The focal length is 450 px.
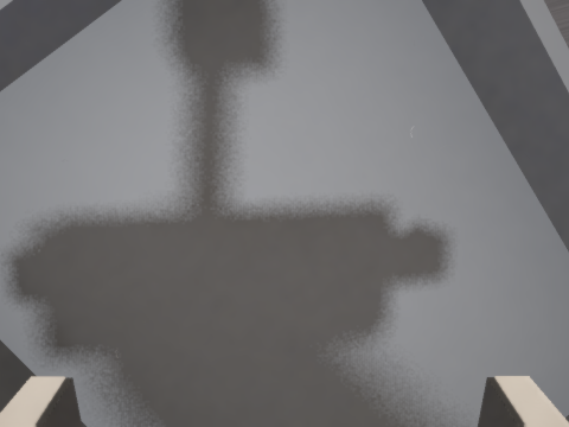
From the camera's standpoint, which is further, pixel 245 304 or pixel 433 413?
pixel 433 413

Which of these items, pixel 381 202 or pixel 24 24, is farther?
pixel 381 202

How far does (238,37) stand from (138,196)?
8.2 cm

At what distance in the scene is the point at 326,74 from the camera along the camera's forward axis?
202 mm

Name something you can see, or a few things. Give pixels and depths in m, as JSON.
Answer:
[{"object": "bin", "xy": [266, 216], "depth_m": 0.209}]

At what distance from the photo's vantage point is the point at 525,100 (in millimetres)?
185

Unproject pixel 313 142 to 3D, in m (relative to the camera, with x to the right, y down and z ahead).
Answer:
(0.013, -0.032, 0.206)

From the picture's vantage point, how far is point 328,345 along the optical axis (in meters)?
0.225

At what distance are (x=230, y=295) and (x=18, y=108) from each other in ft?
0.398

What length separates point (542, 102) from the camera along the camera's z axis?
17.7cm

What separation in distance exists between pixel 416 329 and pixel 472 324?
0.099ft

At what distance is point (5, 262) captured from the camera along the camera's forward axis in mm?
196

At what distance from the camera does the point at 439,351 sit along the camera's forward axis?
0.235 m

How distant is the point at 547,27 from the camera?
156 millimetres

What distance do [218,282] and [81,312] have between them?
0.063 metres

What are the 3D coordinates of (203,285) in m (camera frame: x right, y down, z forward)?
(-0.038, 0.033, 0.211)

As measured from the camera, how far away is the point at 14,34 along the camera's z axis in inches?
5.92
